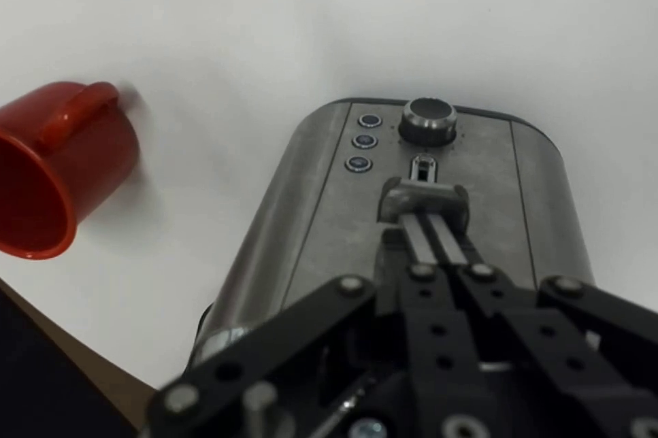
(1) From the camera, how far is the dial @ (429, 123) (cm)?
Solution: About 23.0 cm.
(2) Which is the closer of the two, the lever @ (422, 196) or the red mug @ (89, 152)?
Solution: The lever.
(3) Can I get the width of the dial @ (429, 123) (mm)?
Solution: About 26 mm.
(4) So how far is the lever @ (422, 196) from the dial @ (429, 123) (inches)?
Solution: About 2.7 in.
